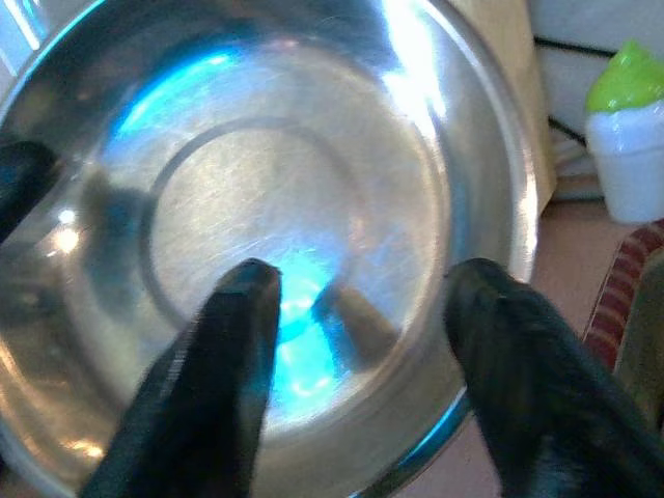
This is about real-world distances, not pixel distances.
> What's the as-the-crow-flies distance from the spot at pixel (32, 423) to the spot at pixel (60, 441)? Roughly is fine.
1 centimetre
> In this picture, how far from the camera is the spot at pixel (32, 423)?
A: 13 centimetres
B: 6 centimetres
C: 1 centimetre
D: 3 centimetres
A
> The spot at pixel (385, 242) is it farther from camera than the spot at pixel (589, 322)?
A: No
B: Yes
A
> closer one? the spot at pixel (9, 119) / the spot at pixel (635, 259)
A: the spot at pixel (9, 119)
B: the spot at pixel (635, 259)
A
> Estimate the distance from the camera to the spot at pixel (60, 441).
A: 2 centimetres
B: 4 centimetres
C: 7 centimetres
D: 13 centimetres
D
